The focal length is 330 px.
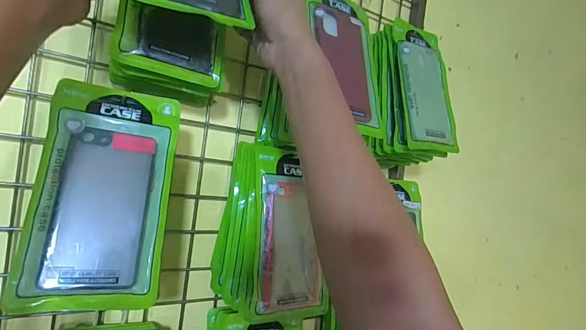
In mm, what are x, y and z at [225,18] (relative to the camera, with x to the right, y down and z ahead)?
(-63, -137, 305)

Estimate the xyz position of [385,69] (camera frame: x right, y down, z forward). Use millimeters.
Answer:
(146, -149, 514)

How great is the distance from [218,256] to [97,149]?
0.728 ft

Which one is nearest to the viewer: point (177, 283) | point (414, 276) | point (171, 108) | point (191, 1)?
point (414, 276)

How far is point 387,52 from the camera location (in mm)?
514

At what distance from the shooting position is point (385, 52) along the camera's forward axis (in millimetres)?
516

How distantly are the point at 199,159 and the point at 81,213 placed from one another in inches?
7.84

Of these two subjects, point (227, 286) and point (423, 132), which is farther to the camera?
point (423, 132)

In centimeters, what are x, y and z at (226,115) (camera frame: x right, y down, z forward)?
(-10.0, -7.5, 49.3)

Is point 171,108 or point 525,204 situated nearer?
point 171,108

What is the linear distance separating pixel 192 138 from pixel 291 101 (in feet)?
0.730

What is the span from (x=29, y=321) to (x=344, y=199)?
417 mm

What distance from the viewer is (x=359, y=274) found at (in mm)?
226

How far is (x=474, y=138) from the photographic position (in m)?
1.025

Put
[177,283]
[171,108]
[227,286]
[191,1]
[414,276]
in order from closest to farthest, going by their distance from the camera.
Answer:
[414,276], [191,1], [171,108], [227,286], [177,283]

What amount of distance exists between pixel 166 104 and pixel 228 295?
0.249 metres

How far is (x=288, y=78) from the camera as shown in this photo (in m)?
0.303

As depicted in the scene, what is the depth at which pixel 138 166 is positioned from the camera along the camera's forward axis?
31.9 cm

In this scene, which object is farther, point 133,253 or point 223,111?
point 223,111

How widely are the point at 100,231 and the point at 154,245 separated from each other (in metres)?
0.048

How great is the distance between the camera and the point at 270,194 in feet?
1.298

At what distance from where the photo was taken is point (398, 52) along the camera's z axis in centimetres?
50.1

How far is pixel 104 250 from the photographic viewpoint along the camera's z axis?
287mm
